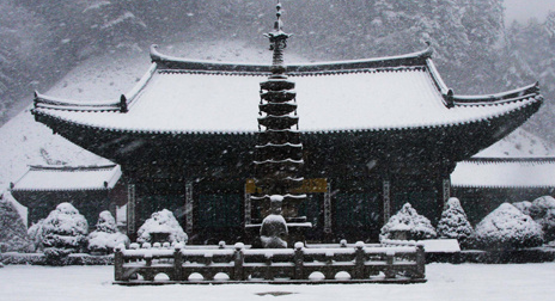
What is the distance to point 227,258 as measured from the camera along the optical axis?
1270 centimetres

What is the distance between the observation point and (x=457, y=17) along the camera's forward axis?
164ft

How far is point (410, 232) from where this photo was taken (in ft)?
57.4

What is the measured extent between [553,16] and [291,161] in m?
46.6

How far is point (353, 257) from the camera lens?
12.5 meters

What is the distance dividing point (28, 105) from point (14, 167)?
11403mm

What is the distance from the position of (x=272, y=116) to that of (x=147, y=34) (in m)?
43.5

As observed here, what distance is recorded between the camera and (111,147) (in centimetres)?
1925

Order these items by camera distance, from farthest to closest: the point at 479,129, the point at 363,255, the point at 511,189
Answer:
the point at 511,189, the point at 479,129, the point at 363,255

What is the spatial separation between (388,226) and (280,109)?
5.98 meters

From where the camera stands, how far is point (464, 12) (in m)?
51.9

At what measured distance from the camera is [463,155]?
768 inches

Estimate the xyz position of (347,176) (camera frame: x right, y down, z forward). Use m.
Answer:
(2.37, 0.87, 19.63)

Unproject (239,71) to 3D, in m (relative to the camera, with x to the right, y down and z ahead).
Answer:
(-1.52, -3.24, 23.81)

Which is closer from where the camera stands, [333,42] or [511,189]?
[511,189]

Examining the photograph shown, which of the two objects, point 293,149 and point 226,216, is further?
point 226,216

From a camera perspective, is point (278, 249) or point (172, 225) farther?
point (172, 225)

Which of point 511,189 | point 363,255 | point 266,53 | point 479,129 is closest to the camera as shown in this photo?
point 363,255

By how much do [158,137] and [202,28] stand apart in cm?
3834

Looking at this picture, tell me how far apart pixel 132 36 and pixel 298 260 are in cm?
4472

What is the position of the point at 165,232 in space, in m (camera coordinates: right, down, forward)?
(-3.36, 2.47, 17.76)

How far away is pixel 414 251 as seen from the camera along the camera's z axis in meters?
12.4

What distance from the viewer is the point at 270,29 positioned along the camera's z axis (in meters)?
55.4
